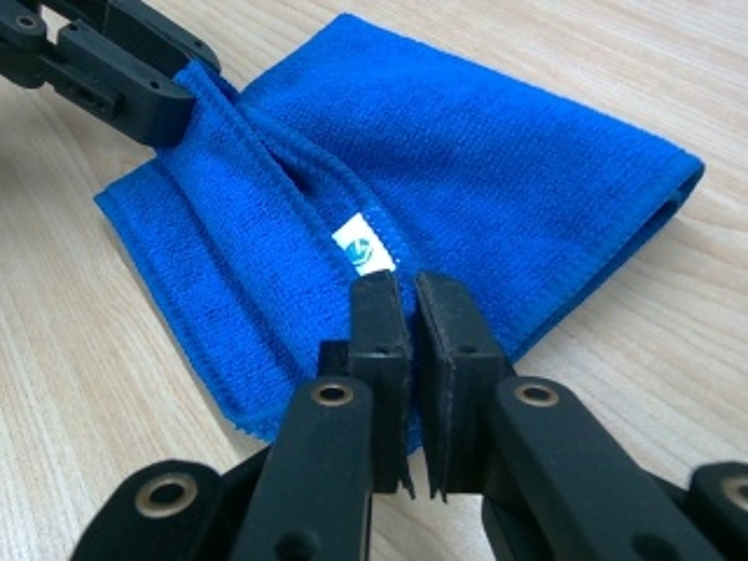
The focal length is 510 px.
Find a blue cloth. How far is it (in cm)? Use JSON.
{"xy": [510, 190], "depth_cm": 13.9}
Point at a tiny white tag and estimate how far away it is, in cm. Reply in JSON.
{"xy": [358, 239], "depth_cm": 12.7}
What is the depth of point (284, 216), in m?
0.14
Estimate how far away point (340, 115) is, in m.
0.17
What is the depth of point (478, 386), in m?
0.07
